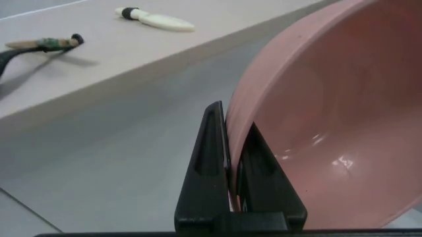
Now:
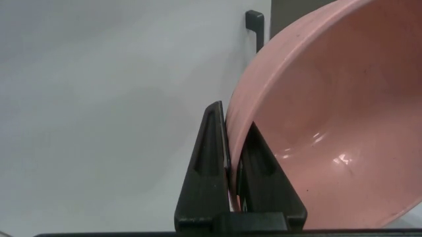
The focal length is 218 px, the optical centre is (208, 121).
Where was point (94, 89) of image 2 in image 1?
[164, 146]
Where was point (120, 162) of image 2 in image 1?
[170, 193]
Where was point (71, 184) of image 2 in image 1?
[136, 210]
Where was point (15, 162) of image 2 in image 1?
[108, 197]
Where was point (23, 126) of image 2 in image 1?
[119, 173]
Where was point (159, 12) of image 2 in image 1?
[211, 94]
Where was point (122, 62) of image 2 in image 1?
[184, 127]
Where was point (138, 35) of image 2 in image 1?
[197, 110]
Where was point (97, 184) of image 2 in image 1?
[152, 209]
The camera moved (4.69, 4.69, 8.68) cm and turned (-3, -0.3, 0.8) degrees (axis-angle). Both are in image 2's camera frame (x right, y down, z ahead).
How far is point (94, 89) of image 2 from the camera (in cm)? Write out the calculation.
Match in image 1: (164, 146)
Lens distortion: small
Without the rotation = (164, 146) rotated by (3, 0.3, -0.8) degrees = (166, 135)
Parallax in x = 166 - 94 = 72 px
Pixels from centre = 166 - 208 = -42 px
Depth = (focal length * move right - pixels from centre * move ahead) / parallax = (218 * 4.69 - (-42) * 8.68) / 72 = (1022.42 - (-364.56)) / 72 = 1386.98 / 72 = 19.3 cm
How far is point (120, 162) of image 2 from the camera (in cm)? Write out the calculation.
Match in image 1: (170, 193)
Lens distortion: small
Without the rotation = (170, 193) rotated by (3, 0.3, -0.8) degrees = (173, 181)
Parallax in x = 173 - 120 = 53 px
Pixels from centre = 173 - 208 = -35 px
Depth = (focal length * move right - pixels from centre * move ahead) / parallax = (218 * 4.69 - (-35) * 8.68) / 53 = (1022.42 - (-303.8)) / 53 = 1326.22 / 53 = 25.0 cm
